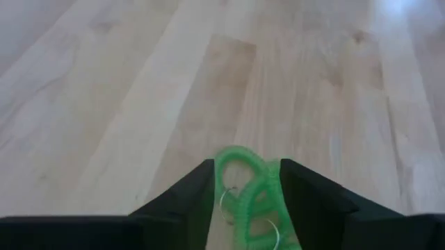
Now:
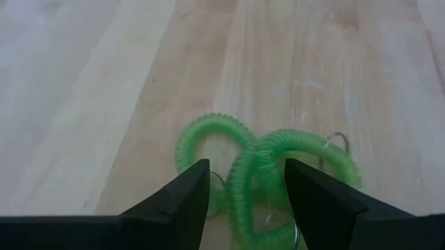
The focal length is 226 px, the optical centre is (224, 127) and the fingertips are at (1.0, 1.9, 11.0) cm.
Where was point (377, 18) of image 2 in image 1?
[355, 82]
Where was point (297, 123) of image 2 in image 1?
[295, 156]
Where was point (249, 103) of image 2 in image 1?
[262, 135]
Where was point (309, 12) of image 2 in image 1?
[309, 69]
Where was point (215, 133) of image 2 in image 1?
[236, 160]
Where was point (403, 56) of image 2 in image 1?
[370, 113]
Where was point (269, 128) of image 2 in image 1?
[275, 156]
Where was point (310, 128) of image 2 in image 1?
[304, 160]
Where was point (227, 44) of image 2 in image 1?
[247, 84]
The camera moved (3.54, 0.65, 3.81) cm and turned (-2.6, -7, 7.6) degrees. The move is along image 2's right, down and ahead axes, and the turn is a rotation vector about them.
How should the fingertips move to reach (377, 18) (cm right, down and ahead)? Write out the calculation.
Same point in image 1: (355, 82)
Lens distortion: small
Corrected for the turn = (355, 82) rotated by (2.6, 7, -7.6) degrees = (388, 46)
Shift in y = 46 - 18 = 28 px
Pixels from centre = 46 - 127 = -81 px
Depth = (focal length * move down - pixels from centre * move ahead) / shift = (226 * 0.65 - (-81) * 3.81) / 28 = (146.9 - (-308.61)) / 28 = 455.51 / 28 = 16.3 cm
Right of the camera: about 11.2 cm
Down from the camera: about -8.0 cm
Offset = (right, down, depth) - fingertips = (11.2, -8.0, 16.3) - (1.0, 1.9, 11.0) = (10.2, -9.9, 5.3) cm
Would closing now pinch that exact spot? no
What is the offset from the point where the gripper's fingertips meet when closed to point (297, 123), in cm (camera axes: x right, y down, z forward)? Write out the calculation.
Same point in image 1: (295, 156)
Lens distortion: small
Corrected for the turn = (295, 156) rotated by (2.6, 7, -7.6) degrees = (329, 135)
Shift in x = 329 - 297 = 32 px
Pixels from centre = 329 - 224 = 105 px
Depth = (focal length * move right - pixels from centre * move ahead) / shift = (226 * 3.54 - 105 * 3.81) / 32 = (800.04 - 400.05) / 32 = 399.99 / 32 = 12.5 cm
Right of the camera = (x - centre x) * depth / focal length = (297 - 224) * 12.5 / 226 = 4.0 cm
Down from the camera = (y - centre y) * depth / focal length = (123 - 127) * 12.5 / 226 = -0.2 cm
Offset = (right, down, depth) - fingertips = (4.0, -0.2, 12.5) - (1.0, 1.9, 11.0) = (3.0, -2.1, 1.5) cm
Would closing now pinch that exact spot? no
